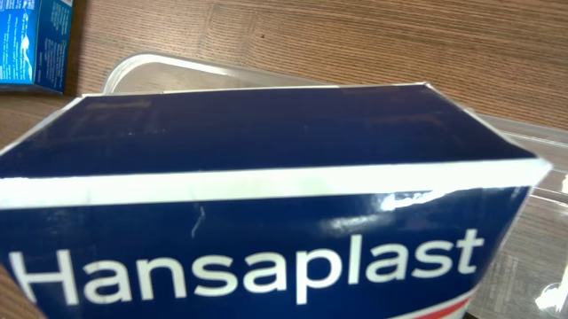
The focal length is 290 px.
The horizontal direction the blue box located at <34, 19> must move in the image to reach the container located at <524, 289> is right.
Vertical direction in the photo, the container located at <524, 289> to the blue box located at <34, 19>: up.
